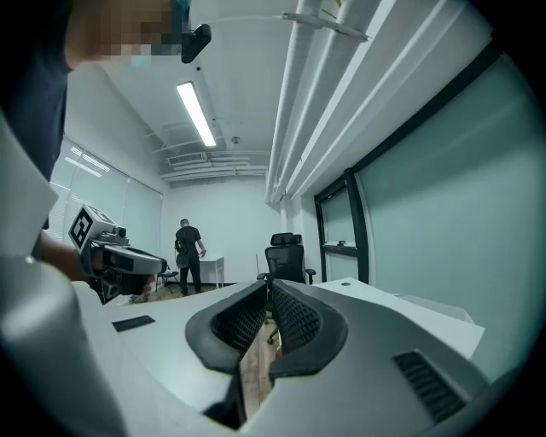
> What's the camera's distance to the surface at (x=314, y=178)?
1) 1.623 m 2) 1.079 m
1)
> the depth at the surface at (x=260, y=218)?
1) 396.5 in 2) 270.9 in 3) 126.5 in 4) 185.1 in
3)
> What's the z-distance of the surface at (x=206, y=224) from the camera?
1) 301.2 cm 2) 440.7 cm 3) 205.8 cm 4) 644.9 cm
1)
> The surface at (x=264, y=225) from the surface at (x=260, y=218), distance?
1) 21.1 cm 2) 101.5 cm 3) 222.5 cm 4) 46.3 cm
1)
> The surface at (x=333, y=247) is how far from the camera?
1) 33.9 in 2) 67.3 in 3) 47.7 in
2)
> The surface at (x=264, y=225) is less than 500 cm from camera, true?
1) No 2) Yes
2)
